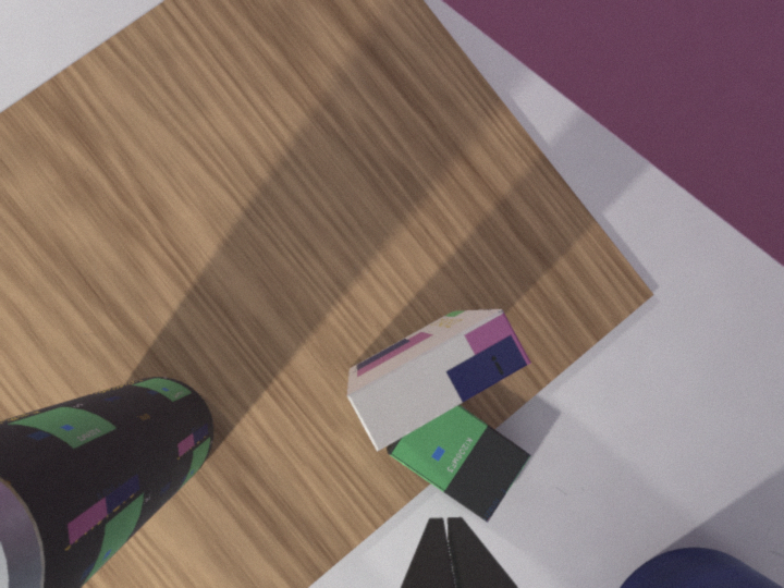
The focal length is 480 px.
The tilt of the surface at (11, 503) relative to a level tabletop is 46 deg.
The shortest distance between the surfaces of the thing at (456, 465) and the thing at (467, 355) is 0.5 cm.
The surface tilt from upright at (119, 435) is 0 deg.
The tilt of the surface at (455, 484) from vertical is 90 deg.
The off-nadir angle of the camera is 5 deg.
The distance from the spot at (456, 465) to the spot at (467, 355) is 9.3 cm.
